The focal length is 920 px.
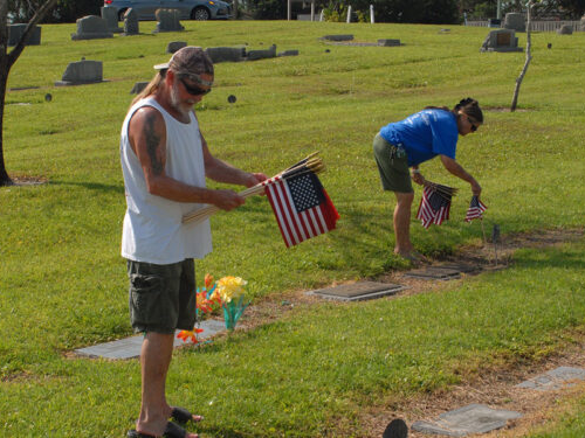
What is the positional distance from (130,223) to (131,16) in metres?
35.5

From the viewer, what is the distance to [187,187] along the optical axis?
4639mm

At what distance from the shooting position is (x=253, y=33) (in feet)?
131

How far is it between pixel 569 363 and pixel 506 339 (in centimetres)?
48

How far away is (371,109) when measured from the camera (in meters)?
19.8

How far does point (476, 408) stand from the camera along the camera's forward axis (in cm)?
576

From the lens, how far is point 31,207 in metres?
10.8

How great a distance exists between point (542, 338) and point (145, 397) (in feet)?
11.0

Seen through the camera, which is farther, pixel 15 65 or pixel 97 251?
pixel 15 65

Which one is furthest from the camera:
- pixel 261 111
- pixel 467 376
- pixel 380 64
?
pixel 380 64

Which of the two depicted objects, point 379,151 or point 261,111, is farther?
point 261,111

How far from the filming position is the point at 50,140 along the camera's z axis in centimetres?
1671

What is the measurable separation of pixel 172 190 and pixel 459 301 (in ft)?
12.5

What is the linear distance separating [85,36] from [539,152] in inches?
1039

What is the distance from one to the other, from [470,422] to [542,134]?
11.8 meters

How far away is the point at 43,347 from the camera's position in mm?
6523

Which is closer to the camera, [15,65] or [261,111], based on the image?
[261,111]

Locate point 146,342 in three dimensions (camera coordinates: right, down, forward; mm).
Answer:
(-759, 647, 4799)

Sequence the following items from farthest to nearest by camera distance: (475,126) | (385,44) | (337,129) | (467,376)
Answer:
(385,44) > (337,129) > (475,126) > (467,376)

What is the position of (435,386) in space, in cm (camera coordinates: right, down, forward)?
(93, 109, 599)

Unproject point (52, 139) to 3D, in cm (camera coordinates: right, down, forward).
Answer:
(-439, -145, 1682)

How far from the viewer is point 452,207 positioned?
37.7 feet

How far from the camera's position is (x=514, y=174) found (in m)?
13.6
